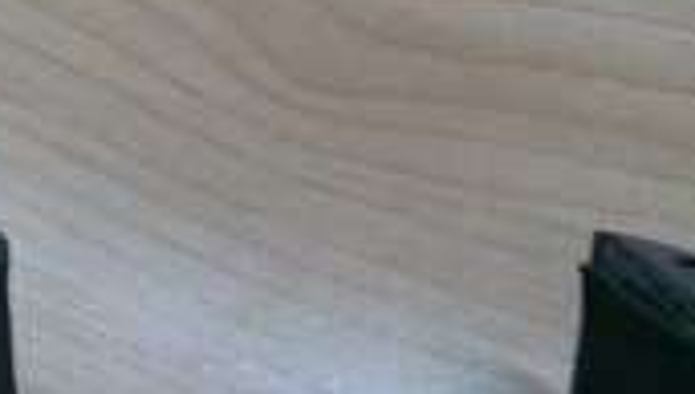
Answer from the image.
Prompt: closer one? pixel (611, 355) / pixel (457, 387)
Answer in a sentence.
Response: For pixel (611, 355) versus pixel (457, 387), closer to the camera is pixel (611, 355).

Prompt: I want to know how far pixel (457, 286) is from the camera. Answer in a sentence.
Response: The camera is separated from pixel (457, 286) by 5.1 inches.

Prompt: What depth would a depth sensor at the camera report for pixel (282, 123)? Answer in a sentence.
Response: Seen from the camera, pixel (282, 123) lies at a depth of 5.6 inches.

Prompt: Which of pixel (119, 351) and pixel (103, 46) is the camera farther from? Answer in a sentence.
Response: Checking pixel (119, 351) against pixel (103, 46), the farther from the camera turns out to be pixel (103, 46).

